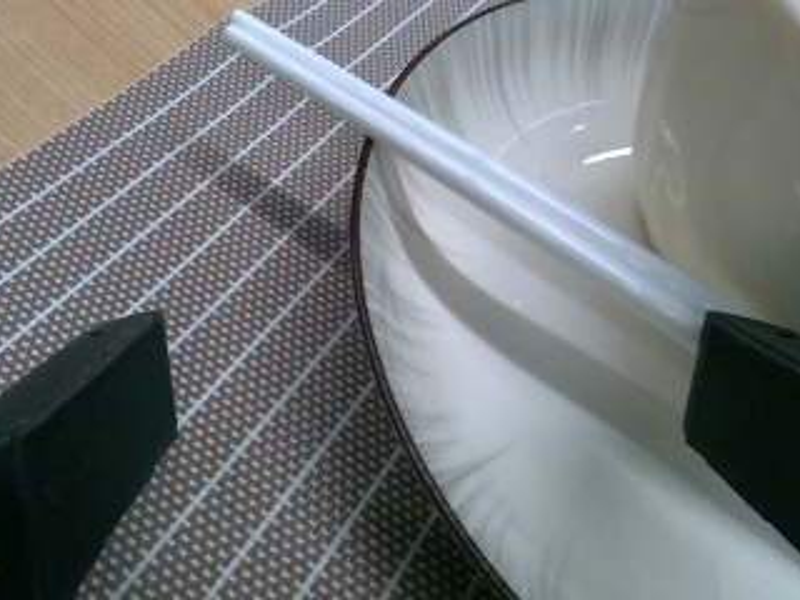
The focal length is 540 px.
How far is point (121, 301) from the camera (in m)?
0.117
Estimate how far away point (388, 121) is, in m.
0.105
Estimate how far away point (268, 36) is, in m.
0.111
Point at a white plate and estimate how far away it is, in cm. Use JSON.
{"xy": [536, 383], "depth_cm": 11.5}
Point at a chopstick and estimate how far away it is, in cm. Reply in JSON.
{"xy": [673, 301], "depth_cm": 8.7}
